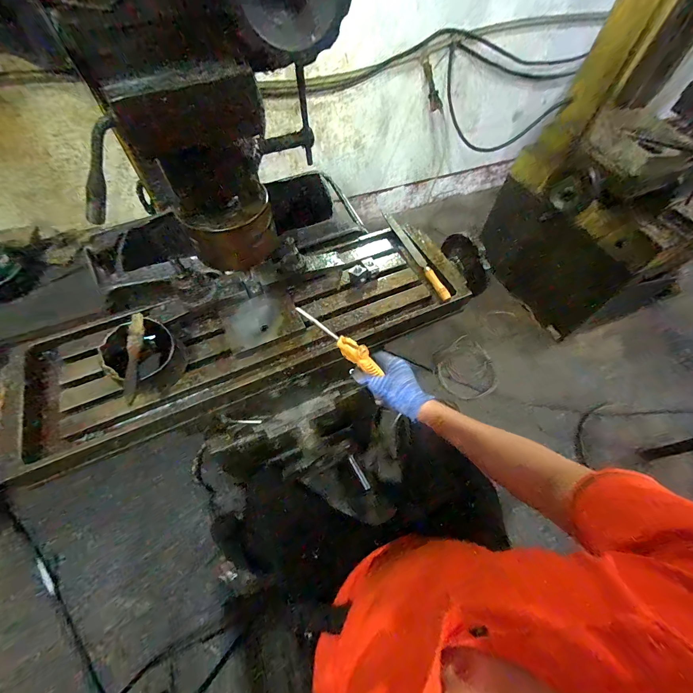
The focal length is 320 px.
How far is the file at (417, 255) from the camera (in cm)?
66.6
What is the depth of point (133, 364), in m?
0.469
